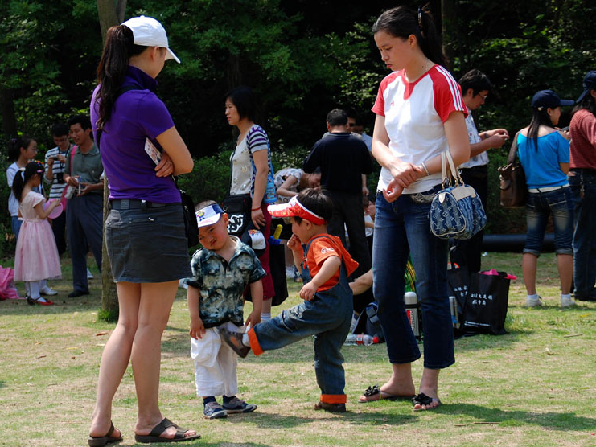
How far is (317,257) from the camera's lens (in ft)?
16.0

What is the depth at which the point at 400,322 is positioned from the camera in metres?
4.95

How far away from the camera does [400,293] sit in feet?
16.1

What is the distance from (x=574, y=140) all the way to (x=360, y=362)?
4.04 meters

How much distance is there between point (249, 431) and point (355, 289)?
3.03 metres

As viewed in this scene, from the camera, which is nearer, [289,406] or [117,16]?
[289,406]

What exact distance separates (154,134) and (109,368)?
1178 millimetres

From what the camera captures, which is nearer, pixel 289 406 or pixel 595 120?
pixel 289 406

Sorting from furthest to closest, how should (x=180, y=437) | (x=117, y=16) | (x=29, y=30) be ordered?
1. (x=29, y=30)
2. (x=117, y=16)
3. (x=180, y=437)

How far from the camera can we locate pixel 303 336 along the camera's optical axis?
4.86m

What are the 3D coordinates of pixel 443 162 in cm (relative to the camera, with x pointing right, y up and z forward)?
(78, 33, 458)

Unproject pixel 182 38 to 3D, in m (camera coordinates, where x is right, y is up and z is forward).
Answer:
(-2.31, 3.68, 16.93)

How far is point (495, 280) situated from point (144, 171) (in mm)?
3935

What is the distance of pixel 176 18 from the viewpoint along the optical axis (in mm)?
17037

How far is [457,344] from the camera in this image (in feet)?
22.6

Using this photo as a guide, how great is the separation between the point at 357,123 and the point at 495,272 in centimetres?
357

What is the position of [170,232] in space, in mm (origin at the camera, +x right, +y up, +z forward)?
(-630, -46, 4216)

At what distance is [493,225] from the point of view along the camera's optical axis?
15827mm

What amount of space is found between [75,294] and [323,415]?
21.0 ft

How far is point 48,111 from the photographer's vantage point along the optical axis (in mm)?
21108

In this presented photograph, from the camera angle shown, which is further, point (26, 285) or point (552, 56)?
point (552, 56)

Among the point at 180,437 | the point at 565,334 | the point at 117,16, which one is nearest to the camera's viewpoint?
the point at 180,437

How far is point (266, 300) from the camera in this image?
7.25 metres
